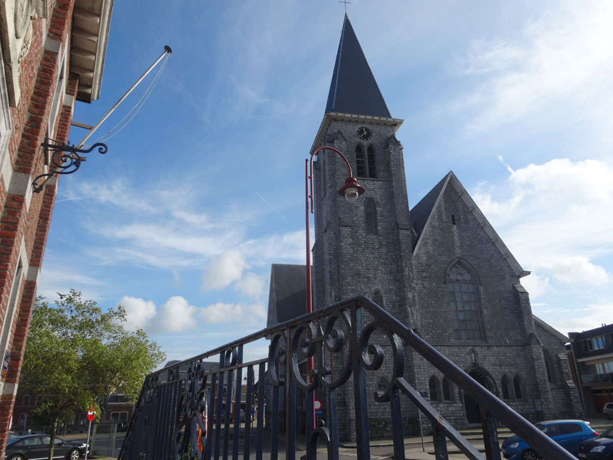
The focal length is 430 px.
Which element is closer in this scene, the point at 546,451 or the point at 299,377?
the point at 546,451

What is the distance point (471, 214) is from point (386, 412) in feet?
45.3

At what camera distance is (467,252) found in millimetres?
26609

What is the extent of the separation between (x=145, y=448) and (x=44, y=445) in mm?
18209

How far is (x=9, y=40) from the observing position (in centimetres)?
330

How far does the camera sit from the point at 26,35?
409 centimetres

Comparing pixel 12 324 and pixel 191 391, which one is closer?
pixel 191 391

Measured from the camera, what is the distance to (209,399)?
11.0 feet

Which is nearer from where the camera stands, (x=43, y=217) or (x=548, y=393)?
(x=43, y=217)

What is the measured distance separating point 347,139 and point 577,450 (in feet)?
68.6

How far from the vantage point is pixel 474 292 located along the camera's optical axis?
85.1 feet

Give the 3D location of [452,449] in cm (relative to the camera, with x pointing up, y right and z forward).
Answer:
(-913, 609, 1798)

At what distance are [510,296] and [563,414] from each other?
6.85 meters

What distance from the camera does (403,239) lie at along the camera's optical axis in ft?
84.3

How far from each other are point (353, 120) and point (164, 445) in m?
26.8

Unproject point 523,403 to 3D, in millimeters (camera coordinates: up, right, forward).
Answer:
(-9473, 11821, 23531)

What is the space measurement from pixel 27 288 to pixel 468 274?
24.0 meters

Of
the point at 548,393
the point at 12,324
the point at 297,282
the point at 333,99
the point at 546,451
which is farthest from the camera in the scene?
the point at 297,282

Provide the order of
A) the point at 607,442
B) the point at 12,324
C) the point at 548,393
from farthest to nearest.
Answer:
the point at 548,393
the point at 607,442
the point at 12,324

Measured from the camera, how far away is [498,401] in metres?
1.25

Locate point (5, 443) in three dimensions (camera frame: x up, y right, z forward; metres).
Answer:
(-3.16, -4.45, 6.39)

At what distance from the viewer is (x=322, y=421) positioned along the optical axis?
2070mm

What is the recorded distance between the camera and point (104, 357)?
20625 millimetres
